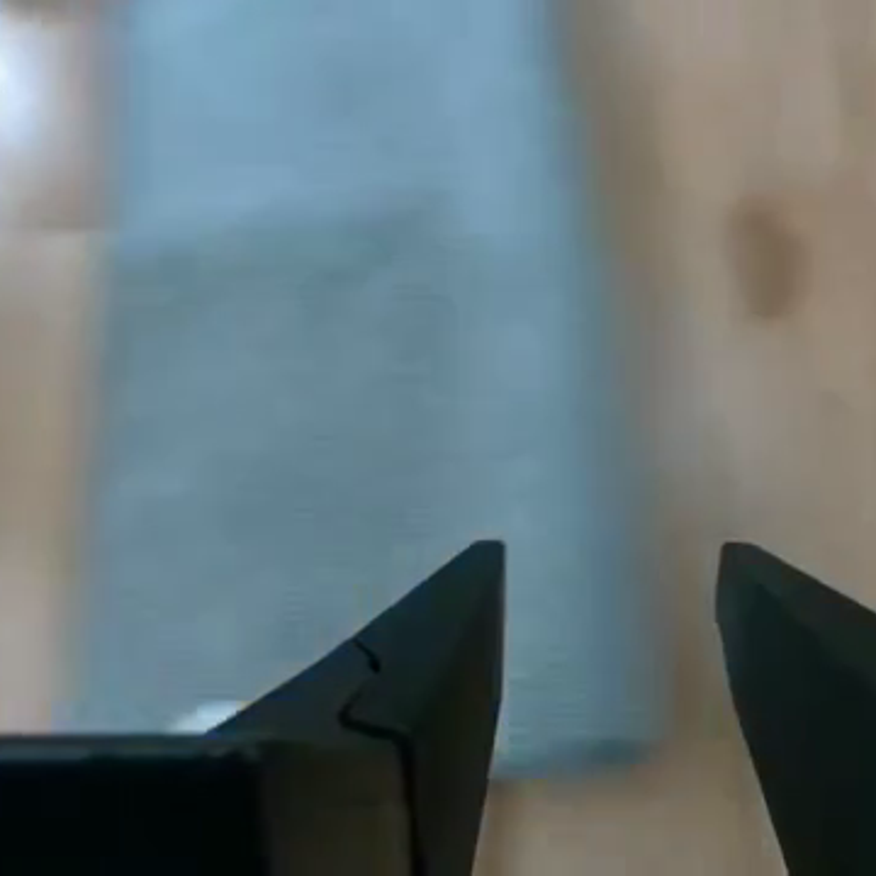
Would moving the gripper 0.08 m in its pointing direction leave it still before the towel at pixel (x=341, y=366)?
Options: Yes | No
Yes

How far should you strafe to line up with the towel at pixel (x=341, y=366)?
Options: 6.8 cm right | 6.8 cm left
6.8 cm left

